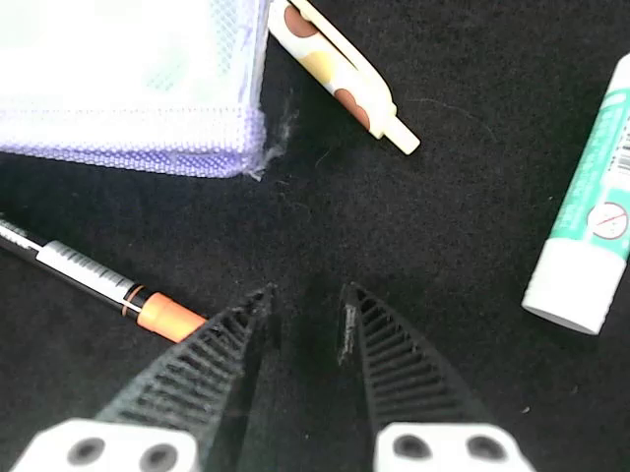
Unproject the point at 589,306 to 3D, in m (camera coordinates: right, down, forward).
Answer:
(0.078, 0.021, 0.124)

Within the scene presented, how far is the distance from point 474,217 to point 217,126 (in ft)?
0.284

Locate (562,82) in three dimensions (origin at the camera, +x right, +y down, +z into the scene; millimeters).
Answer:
(83, -48, 145)

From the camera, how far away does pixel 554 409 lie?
0.452 ft

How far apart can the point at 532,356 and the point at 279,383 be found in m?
0.080

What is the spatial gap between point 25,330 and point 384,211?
122 millimetres

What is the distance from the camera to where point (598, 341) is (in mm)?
139

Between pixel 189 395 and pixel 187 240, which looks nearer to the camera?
pixel 189 395

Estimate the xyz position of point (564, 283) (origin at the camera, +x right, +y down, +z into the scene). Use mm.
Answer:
(73, 15, 127)

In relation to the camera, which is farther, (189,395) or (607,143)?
(607,143)

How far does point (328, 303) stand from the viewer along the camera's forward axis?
142mm

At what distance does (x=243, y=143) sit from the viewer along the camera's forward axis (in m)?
0.103

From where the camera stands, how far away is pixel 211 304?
14.3 centimetres

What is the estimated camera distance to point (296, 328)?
0.142 metres

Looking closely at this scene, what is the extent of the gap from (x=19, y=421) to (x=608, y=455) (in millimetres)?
186

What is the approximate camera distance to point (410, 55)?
0.484 ft

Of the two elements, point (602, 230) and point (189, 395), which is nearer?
point (189, 395)

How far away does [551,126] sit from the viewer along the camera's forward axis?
0.144m

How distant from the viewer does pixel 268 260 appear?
0.144 metres

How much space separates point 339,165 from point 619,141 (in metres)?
0.082

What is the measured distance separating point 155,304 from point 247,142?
0.199 feet
